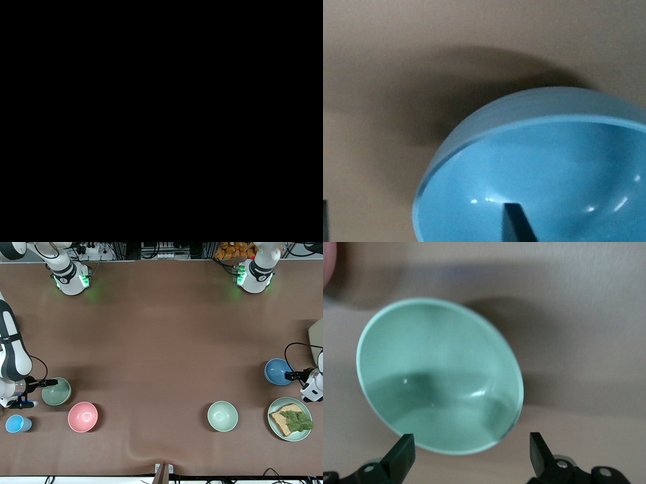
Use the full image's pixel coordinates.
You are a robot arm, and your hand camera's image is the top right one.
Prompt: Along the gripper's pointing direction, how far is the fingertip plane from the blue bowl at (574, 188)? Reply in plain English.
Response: Only counting the approach direction, the blue bowl at (574, 188) is forward of the fingertip plane by 4.7 centimeters.

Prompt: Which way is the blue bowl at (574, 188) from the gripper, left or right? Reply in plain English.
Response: To line up with the blue bowl at (574, 188), the gripper must shift right.

